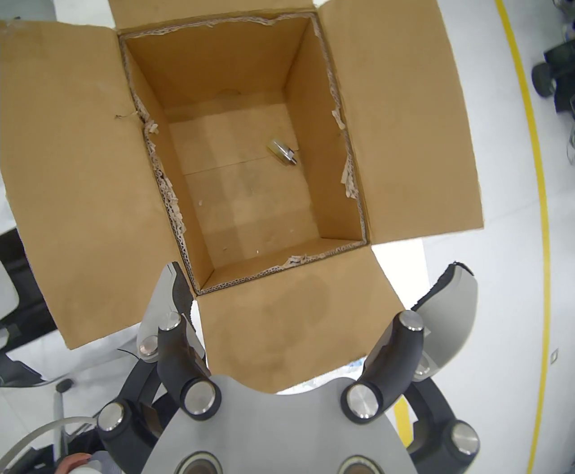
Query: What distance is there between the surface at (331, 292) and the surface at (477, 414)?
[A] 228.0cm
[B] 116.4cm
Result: A
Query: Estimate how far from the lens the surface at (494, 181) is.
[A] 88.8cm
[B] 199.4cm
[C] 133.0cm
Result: C
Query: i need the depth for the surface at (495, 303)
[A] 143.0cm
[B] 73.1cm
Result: A
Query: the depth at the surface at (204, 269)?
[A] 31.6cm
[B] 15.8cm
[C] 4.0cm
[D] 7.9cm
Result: A
